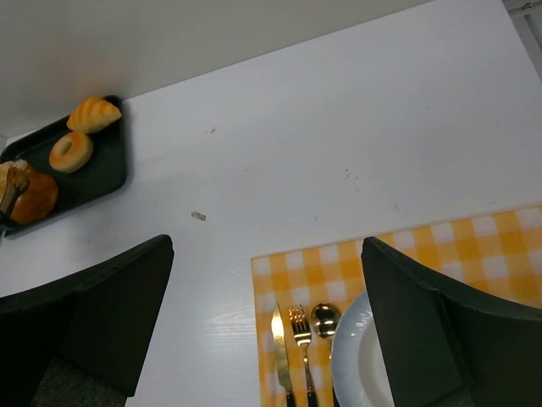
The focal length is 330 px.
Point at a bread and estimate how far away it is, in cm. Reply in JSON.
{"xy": [95, 114], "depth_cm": 66.3}
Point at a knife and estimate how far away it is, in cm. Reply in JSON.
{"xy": [281, 356], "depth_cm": 44.8}
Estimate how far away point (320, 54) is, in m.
0.607
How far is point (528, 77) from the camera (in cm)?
47.9
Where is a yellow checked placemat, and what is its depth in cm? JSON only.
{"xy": [492, 252], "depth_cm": 40.5}
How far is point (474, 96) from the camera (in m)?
0.494
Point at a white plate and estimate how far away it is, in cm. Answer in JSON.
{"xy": [358, 369], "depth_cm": 39.4}
